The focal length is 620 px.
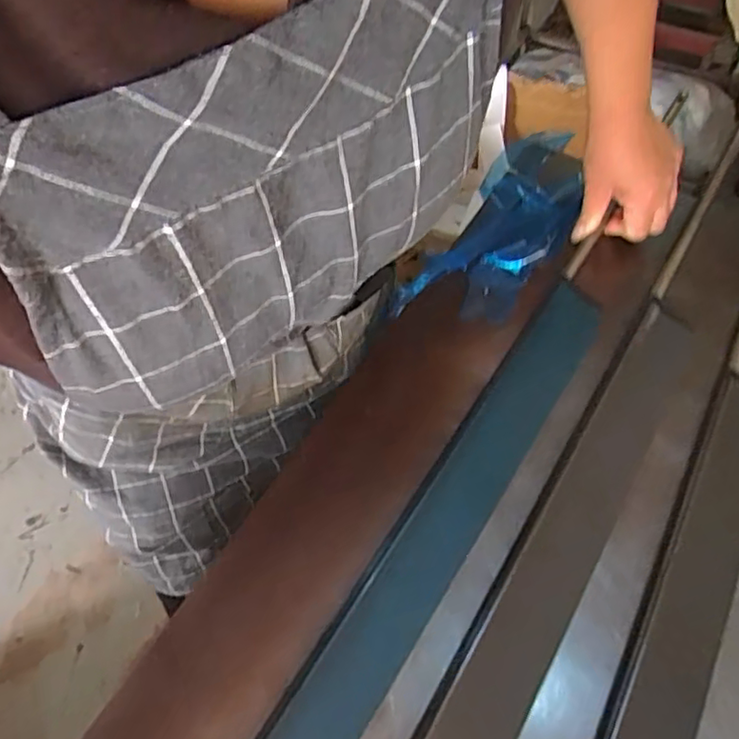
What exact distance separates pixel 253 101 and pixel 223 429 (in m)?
0.381

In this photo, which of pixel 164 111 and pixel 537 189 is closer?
pixel 164 111

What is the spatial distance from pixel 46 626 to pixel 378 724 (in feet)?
3.300

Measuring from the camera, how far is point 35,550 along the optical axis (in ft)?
3.905

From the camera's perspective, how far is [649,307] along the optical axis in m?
0.534

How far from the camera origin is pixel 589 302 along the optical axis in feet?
1.807

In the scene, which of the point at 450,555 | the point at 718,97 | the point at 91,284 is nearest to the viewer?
the point at 91,284

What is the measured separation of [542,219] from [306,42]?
1.445ft

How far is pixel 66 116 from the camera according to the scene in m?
0.182

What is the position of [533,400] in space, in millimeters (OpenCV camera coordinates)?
(129, 24, 485)

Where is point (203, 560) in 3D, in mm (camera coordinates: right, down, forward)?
(-167, 191, 619)

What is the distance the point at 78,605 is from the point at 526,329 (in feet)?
3.377

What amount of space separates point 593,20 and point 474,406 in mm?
322

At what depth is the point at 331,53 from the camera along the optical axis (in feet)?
0.709

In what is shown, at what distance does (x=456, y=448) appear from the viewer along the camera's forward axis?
1.466 feet

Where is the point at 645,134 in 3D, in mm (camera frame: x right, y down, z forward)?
(237, -202, 531)

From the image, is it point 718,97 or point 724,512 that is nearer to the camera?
point 724,512

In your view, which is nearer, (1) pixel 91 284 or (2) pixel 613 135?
(1) pixel 91 284

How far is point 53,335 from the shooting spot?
227 mm

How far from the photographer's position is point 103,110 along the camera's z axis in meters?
0.187

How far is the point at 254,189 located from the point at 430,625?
0.285m

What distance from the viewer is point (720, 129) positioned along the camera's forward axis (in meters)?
1.571

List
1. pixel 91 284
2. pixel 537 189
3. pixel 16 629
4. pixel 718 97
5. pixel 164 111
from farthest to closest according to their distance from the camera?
pixel 718 97
pixel 16 629
pixel 537 189
pixel 91 284
pixel 164 111
